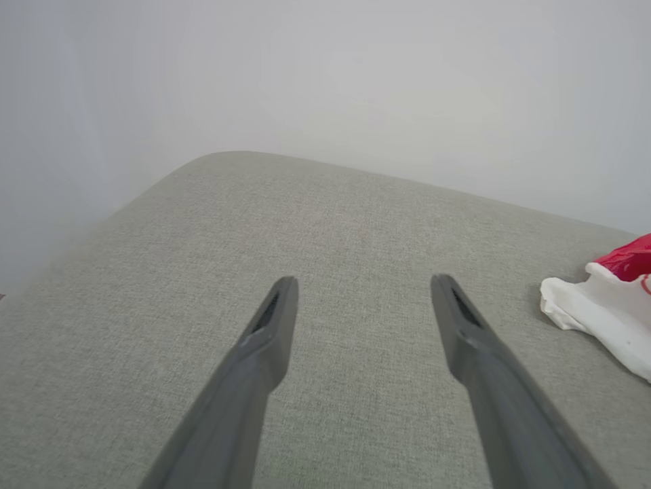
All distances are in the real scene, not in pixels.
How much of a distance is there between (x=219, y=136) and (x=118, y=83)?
0.202 metres

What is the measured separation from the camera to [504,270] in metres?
0.296

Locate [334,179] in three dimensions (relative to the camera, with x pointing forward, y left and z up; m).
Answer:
(0.437, -0.012, 0.084)

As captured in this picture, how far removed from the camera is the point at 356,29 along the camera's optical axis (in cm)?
49.6

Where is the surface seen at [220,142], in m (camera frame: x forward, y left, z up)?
(0.667, 0.201, 0.196)

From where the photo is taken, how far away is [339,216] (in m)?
0.355

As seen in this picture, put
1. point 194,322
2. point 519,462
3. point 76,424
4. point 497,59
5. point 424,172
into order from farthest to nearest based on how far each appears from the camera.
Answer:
point 424,172 → point 497,59 → point 194,322 → point 76,424 → point 519,462

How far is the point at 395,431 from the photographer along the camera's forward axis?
0.191m

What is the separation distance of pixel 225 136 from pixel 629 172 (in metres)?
0.751

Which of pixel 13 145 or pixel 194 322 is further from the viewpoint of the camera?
pixel 13 145

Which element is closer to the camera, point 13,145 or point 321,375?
point 321,375

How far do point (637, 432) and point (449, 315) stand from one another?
22.7cm

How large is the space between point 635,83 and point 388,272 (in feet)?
1.753

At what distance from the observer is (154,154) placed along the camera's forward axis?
28.13 inches

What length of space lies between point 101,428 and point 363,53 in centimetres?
54.4

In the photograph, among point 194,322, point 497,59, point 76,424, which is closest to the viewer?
point 76,424

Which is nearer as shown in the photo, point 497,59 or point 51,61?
point 497,59

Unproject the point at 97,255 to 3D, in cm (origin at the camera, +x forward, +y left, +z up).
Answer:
(30.2, 19.2, -0.9)

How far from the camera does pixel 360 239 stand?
323 mm

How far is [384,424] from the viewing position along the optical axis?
19.4 centimetres

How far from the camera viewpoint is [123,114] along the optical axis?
0.679 meters

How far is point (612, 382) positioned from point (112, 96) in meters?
0.845

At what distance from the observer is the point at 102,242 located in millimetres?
319
